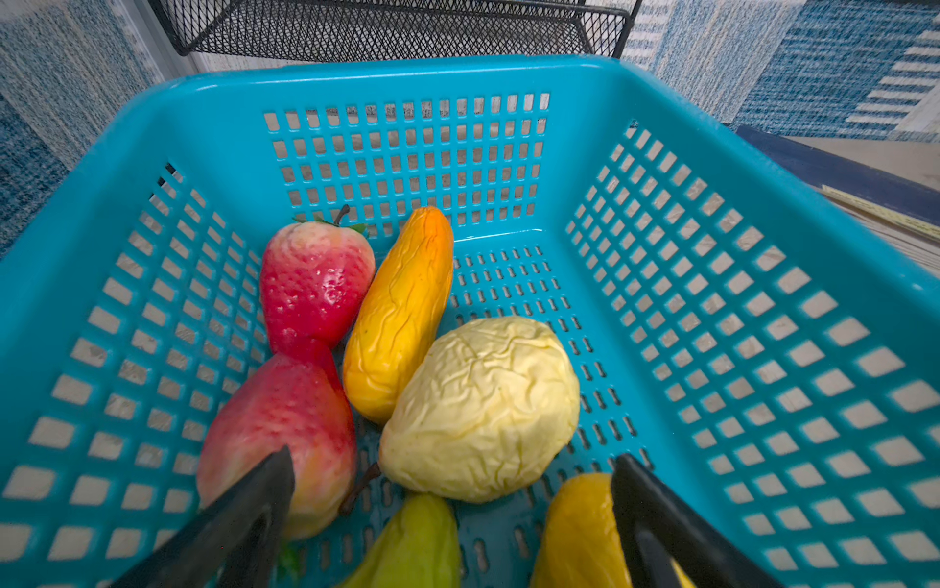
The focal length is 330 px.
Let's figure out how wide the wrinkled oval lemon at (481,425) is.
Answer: 6.1 cm.
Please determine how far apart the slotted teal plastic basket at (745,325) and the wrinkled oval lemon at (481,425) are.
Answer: 11.9 cm.
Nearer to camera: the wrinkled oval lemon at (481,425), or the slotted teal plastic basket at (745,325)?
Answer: The wrinkled oval lemon.
